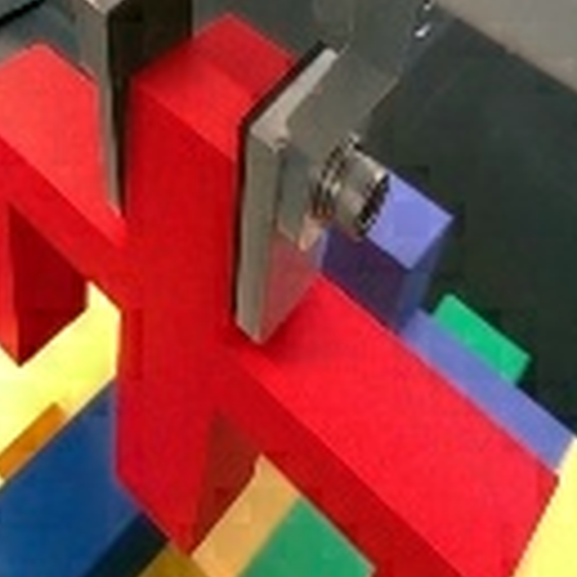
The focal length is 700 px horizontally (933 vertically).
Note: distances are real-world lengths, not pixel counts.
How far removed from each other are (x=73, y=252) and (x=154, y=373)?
0.030 m

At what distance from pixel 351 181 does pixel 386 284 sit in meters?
0.132

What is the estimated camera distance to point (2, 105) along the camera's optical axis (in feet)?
0.572

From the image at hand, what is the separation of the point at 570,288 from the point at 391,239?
17.7 cm

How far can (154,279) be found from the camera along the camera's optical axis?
0.491 feet

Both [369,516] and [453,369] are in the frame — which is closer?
[369,516]

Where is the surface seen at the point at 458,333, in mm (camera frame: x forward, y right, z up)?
(296, 67, -14)

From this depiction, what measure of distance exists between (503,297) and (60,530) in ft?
0.904

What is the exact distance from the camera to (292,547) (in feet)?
0.735

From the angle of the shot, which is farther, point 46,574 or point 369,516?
point 46,574

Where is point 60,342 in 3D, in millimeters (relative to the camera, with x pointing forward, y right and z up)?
(284, -96, -17)

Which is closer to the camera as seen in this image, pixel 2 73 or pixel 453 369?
pixel 2 73

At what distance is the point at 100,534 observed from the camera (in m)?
0.211

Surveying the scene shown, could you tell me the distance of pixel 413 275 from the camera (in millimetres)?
242

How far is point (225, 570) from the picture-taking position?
244mm

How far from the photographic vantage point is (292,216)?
0.116 m

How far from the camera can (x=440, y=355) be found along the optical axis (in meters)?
0.264

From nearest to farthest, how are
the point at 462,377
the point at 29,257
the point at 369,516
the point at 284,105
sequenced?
the point at 284,105, the point at 369,516, the point at 29,257, the point at 462,377

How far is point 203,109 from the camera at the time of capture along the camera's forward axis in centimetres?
13.1

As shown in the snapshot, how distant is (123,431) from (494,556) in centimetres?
9.6

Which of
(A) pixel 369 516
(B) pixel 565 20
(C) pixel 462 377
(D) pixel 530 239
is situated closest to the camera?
(B) pixel 565 20

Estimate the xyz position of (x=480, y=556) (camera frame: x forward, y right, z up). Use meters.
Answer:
(0.130, 0.034, -0.036)

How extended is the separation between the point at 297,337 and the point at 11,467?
0.524ft
